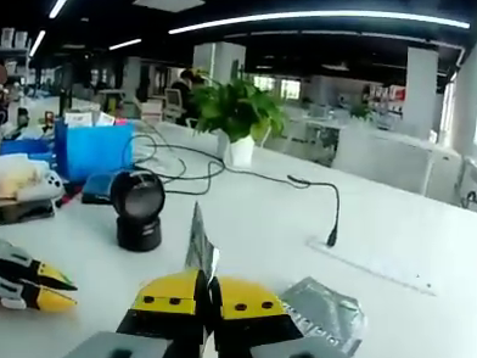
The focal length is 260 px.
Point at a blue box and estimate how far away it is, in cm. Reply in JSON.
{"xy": [99, 149], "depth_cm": 68.2}
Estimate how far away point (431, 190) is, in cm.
203.2
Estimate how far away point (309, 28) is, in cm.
435.3
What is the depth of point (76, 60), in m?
5.21
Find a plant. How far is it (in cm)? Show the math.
Position in the image: (234, 108)
Endpoints: (200, 114), (277, 106)
Size in pixels = √((277 - 200)² + (114 - 106)²) = 77 px
Actual size ≈ 26.9 cm
Depth = focal length × actual size / size in pixels = 260 × 26.9 / 77 = 90.8 cm
